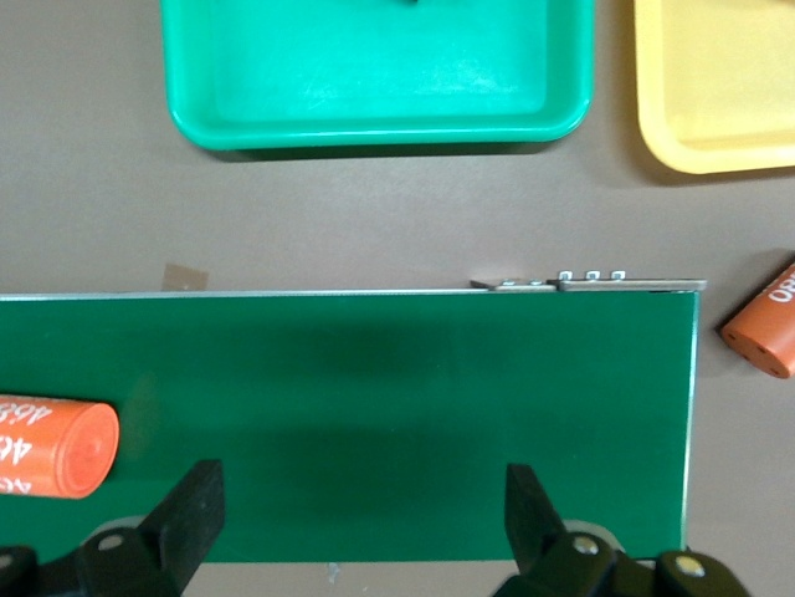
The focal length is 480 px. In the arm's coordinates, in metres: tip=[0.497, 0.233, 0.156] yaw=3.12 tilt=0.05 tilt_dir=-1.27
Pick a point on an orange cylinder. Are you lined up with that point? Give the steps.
Orange cylinder: pixel (59, 444)
Spot straight below the gripper: (381, 401)
Gap right in the picture ≈ -0.151 m
Gap up in the picture ≈ -0.010 m
Picture right, in the arm's axes = (cos(yaw), sin(yaw)) = (cos(3.12), sin(3.12)) = (-1.000, 0.022)
Picture up, in the arm's axes = (-sin(yaw), cos(yaw)) = (-0.022, -1.000)
Move = gap right * picture right + gap up * picture up = -0.151 * (-1.000, 0.022) + (-0.010) * (-0.022, -1.000) = (0.151, 0.007) m
Goal = tip + move = (0.497, 0.233) + (0.151, 0.007) = (0.648, 0.240) m
Length of the move = sqrt(0.151^2 + 0.007^2) = 0.151 m
Lined up (within 0.02 m)? 0.151 >= 0.02, so no
